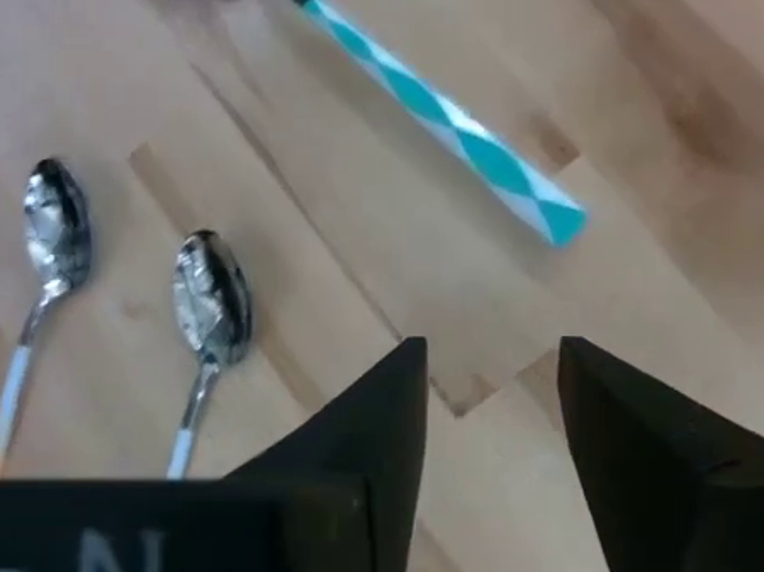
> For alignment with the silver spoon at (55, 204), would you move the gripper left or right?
Left
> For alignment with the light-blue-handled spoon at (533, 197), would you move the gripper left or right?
Right
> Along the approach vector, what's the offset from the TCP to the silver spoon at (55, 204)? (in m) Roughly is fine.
0.09 metres
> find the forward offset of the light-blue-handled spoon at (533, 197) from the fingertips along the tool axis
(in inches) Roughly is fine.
3 inches
